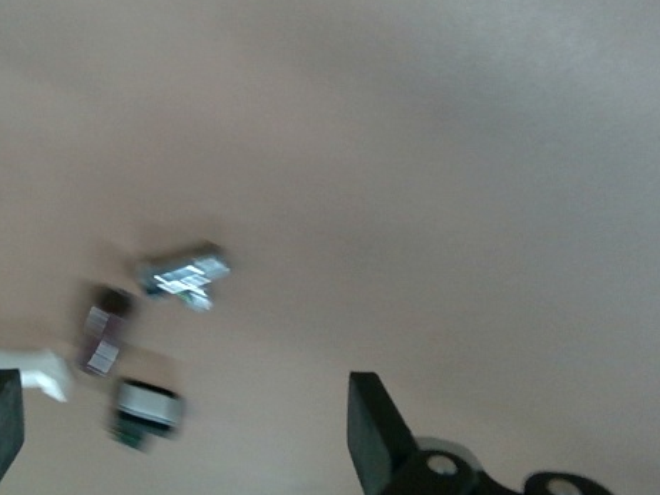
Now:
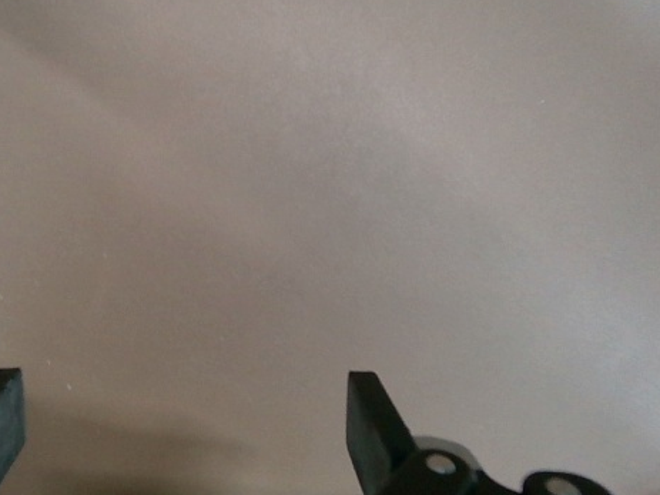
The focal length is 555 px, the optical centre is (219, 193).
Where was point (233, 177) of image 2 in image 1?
[624, 198]
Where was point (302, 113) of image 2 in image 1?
out of view
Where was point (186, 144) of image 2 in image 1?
[582, 180]
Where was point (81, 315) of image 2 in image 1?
[488, 331]
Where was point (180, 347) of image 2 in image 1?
[572, 345]
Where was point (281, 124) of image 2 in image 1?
out of view
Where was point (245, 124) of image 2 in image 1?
[637, 152]
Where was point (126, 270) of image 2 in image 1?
[527, 289]
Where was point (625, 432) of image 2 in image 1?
out of view
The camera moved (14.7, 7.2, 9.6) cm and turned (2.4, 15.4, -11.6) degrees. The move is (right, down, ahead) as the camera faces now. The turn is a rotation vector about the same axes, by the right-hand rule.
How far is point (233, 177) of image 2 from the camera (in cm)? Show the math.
Match in image 1: (624, 198)
Lens distortion: small
Without the rotation = (624, 198) rotated by (-2.4, -15.4, 11.6) degrees = (421, 276)
Disparity in x = 421 - 233 = 188 px
Pixels from centre = 421 - 219 = 202 px
Depth = (focal length * move right - pixels from centre * move ahead) / disparity = (555 * 14.7 - 202 * 9.6) / 188 = (8158.5 - 1939.2) / 188 = 6219.3 / 188 = 33.1 cm
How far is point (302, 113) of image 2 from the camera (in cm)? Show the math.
Match in image 1: out of view, so can't triangulate
Estimated depth: about 31.2 cm
